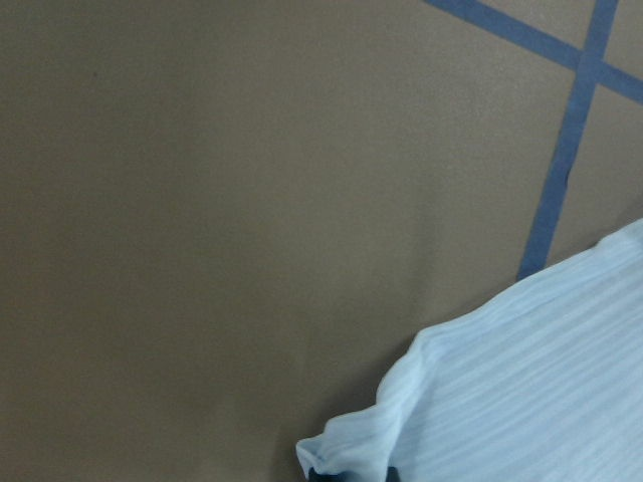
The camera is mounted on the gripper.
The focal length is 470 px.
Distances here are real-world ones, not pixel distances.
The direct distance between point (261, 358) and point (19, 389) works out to 75 millimetres.
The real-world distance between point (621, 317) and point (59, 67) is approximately 222 millimetres.
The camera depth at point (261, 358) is 157 millimetres.
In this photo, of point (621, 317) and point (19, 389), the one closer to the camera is point (19, 389).
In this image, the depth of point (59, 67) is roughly 154 millimetres.
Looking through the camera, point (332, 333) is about 162 millimetres away.
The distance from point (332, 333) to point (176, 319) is 52 millimetres.
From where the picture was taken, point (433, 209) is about 172 millimetres away.
